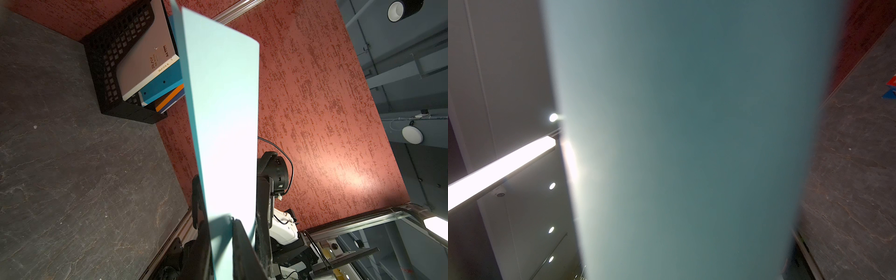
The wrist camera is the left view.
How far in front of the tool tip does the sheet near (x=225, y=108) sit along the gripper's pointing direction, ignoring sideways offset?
It's 0.2 inches.
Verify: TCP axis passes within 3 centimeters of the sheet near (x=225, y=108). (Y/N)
N
